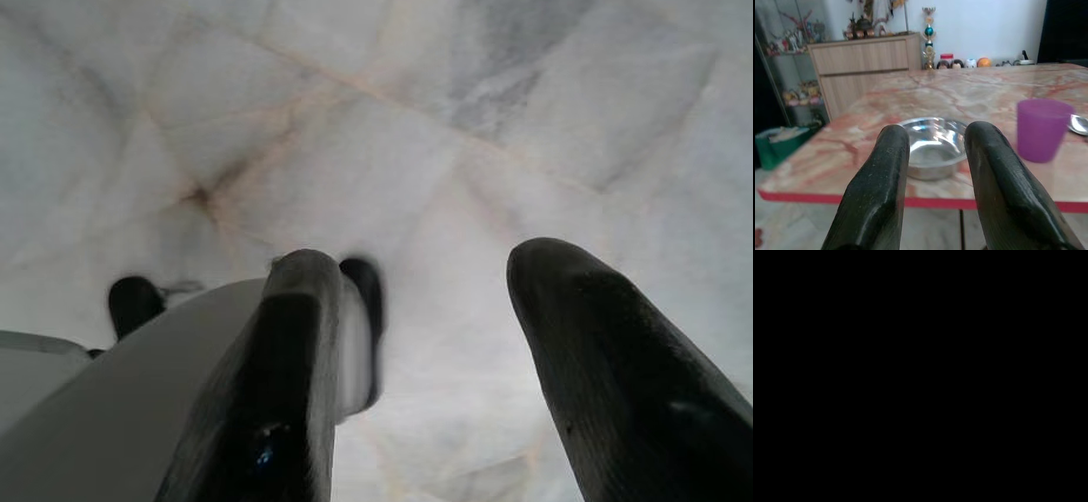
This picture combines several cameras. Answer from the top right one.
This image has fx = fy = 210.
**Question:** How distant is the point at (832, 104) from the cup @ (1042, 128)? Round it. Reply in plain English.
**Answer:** About 130 centimetres, straight-line.

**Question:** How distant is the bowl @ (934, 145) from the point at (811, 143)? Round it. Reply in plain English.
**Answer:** About 27 centimetres, straight-line.

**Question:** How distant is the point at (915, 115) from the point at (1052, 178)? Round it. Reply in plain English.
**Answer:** About 33 centimetres, straight-line.

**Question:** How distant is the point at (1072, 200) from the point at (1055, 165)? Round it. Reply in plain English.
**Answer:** About 7 centimetres, straight-line.

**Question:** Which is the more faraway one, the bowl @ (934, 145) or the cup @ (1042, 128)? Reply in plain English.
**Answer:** The farther one is the bowl.

